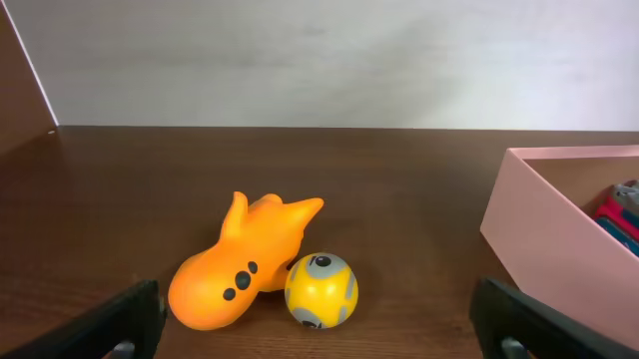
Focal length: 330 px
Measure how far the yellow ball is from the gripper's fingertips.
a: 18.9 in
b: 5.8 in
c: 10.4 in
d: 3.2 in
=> b
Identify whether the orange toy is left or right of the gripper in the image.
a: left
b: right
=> a
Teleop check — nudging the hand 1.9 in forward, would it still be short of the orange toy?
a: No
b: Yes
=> b
